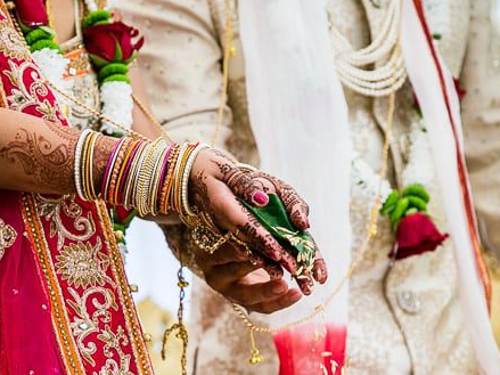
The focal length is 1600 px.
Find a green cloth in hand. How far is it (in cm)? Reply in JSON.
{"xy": [286, 233], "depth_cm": 134.5}
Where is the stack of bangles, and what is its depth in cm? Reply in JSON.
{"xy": [146, 181], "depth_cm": 135.9}
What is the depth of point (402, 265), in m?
1.938
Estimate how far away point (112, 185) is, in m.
1.365
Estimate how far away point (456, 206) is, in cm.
194.5
